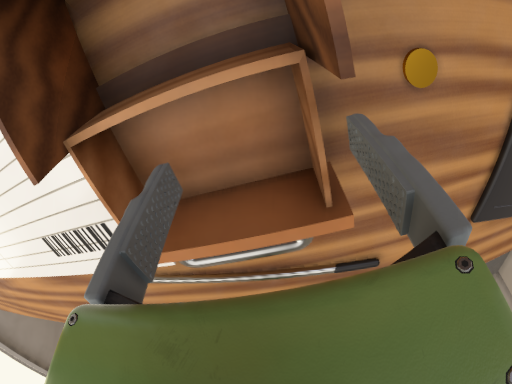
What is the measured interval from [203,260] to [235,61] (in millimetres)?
172

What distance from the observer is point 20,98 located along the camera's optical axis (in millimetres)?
103

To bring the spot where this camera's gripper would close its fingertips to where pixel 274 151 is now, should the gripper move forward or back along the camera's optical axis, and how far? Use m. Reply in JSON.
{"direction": "forward", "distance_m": 0.062}

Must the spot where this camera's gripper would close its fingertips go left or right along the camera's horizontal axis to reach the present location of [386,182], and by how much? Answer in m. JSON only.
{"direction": "right", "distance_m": 0.050}

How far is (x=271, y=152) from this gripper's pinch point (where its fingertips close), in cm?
6.5

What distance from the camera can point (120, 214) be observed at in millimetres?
185

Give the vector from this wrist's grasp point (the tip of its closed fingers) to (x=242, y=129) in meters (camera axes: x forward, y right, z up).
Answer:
(0.051, -0.012, 0.027)

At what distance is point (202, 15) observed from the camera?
15.8cm

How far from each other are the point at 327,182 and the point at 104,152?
0.554 ft

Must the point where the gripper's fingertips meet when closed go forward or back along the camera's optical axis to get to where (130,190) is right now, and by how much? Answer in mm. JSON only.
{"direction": "forward", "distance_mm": 61}

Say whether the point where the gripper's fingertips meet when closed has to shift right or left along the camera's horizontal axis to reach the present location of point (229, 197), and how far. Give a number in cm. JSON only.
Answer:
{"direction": "left", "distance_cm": 2.4}

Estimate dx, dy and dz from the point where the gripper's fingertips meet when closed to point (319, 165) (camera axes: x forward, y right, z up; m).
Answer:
(0.013, 0.038, -0.004)

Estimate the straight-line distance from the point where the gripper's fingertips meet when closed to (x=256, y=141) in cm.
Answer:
6.0

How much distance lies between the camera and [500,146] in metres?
0.214

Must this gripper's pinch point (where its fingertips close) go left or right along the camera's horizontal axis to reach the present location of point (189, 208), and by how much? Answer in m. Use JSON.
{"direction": "left", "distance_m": 0.060}

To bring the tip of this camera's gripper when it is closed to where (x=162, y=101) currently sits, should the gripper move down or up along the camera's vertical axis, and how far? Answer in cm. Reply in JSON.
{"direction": "up", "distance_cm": 2.8}

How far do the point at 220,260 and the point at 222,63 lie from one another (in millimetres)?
165

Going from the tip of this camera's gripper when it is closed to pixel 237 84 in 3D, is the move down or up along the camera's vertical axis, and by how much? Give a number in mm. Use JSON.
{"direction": "up", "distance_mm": 56}

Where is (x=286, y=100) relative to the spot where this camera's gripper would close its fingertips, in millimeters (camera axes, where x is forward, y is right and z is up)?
(36, 21, 46)

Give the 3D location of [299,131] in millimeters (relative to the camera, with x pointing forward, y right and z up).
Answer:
(196, 34, 47)
